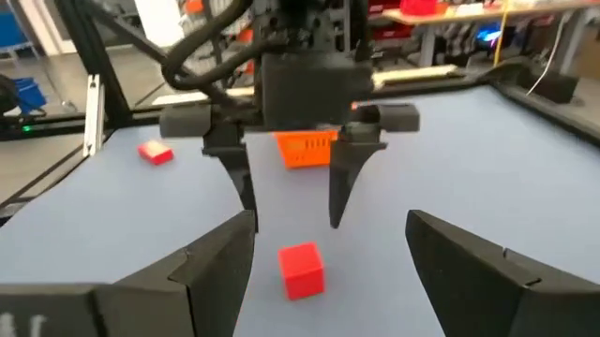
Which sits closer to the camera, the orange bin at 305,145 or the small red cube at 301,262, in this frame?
The small red cube
